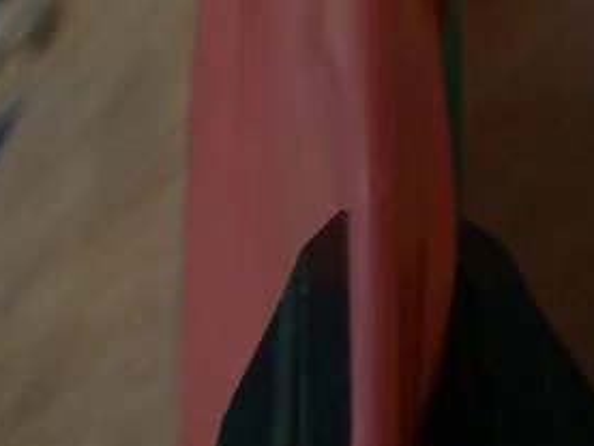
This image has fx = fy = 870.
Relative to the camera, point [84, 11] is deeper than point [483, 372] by 0.472 m.
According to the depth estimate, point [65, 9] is 0.583 m from the camera.
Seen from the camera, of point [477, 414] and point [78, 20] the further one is point [78, 20].
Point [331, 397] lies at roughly 0.071 m from the camera.
